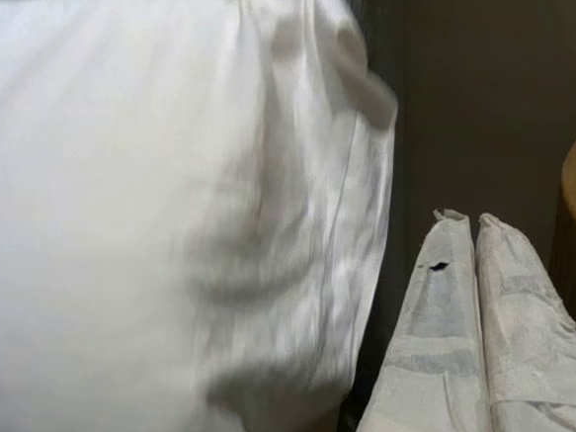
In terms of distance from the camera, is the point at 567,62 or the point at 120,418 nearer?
the point at 120,418

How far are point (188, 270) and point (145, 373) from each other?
0.052m

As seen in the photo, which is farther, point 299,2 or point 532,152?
point 532,152

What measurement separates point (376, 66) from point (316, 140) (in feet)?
0.290

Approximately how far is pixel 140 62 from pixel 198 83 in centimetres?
4.0

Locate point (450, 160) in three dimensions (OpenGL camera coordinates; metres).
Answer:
(0.206, 0.071, -0.799)

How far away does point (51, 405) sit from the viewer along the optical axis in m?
0.272

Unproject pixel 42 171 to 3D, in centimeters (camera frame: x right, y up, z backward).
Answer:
(-11.8, 2.1, -35.0)

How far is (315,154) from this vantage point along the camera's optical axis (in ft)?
1.463

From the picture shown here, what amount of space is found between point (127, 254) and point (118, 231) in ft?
0.050

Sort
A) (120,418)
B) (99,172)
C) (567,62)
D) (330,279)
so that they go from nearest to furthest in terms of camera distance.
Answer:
(120,418) → (99,172) → (330,279) → (567,62)

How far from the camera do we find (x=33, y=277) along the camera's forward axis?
0.996 ft

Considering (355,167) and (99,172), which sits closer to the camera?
(99,172)

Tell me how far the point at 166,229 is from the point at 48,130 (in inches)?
3.94

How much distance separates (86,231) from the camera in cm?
31.8

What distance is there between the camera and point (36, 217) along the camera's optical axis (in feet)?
1.073

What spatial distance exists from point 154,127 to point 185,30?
94 mm

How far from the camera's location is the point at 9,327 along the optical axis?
290 millimetres

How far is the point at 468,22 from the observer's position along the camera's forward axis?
0.709 metres

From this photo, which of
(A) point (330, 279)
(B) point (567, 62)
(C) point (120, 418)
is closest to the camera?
(C) point (120, 418)

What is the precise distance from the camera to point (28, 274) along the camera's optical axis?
1.000 ft

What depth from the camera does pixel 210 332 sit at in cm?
29.6

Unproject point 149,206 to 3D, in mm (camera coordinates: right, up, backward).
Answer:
(-64, 4, -330)
